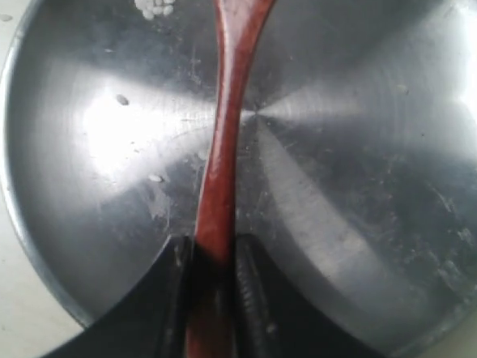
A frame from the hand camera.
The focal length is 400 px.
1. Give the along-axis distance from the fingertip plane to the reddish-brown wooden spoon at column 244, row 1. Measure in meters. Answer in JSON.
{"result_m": 0.012}
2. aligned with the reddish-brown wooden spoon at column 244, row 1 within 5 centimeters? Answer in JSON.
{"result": false}
